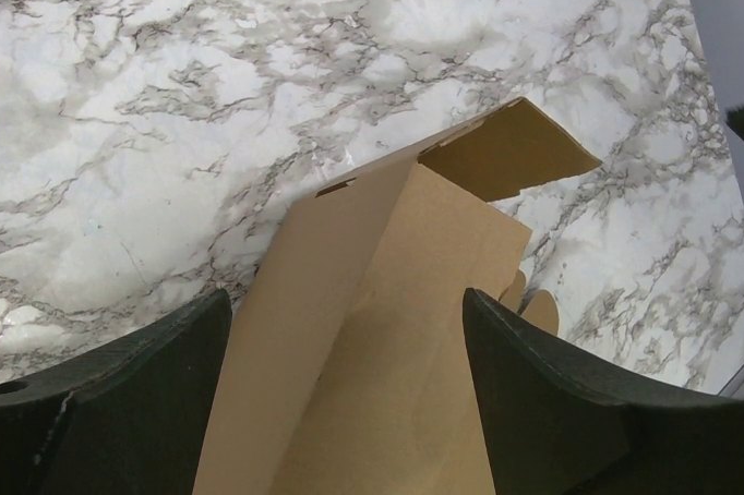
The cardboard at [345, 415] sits 5 centimetres from the gripper's fingertips.
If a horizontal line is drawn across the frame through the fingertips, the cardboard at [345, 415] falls below it.
